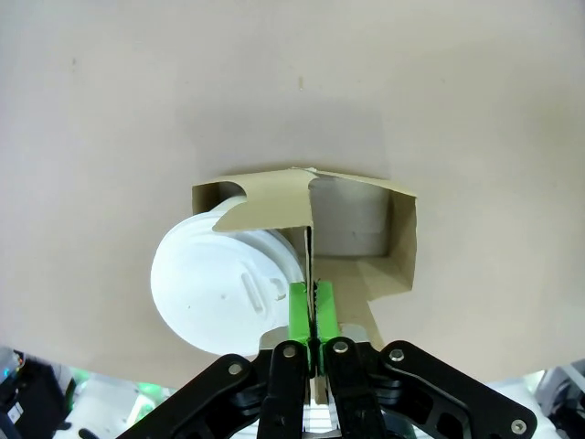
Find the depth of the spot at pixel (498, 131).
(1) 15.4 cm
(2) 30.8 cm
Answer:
2
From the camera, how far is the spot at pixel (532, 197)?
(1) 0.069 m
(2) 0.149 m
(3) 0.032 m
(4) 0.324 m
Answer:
4
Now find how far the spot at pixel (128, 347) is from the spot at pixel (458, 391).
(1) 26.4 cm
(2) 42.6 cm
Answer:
2
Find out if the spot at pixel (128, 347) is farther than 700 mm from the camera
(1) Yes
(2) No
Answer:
2
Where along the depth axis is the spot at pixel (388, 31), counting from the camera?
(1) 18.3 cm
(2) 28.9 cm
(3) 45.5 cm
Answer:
2
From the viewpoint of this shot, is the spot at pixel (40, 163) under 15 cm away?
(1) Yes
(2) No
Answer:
2
